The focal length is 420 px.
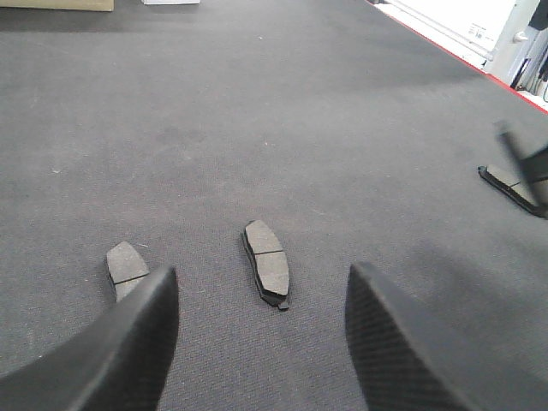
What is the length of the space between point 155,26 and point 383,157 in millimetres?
570

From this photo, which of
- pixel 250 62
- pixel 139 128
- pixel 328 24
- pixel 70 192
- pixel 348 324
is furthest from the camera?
pixel 328 24

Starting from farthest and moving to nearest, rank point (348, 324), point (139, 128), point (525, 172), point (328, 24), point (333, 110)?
point (328, 24), point (333, 110), point (139, 128), point (525, 172), point (348, 324)

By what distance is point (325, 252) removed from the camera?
46.7cm

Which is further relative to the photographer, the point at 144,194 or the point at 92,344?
the point at 144,194

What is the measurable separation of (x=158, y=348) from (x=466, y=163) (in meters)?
0.651

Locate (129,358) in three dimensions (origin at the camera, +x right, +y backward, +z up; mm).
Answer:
(-25, -82, -33)

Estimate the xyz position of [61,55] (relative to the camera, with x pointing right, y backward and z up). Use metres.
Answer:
(-0.347, -0.735, 0.227)

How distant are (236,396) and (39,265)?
219 mm

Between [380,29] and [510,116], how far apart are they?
1.439 ft

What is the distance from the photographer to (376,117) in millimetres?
725

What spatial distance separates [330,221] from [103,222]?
0.841ft

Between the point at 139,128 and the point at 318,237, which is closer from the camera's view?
the point at 318,237

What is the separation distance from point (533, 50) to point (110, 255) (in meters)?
0.985

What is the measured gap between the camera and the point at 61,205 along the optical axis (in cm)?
46.2

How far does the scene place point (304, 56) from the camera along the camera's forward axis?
2.927ft

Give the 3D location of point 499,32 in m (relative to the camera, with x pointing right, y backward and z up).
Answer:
(0.535, -0.958, 0.347)

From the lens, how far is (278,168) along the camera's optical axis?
22.52 inches

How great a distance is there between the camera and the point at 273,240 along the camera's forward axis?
1.482 feet

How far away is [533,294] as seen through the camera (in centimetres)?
46.7

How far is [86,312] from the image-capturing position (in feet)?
1.218

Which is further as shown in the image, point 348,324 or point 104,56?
point 104,56

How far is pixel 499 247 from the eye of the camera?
1.693ft
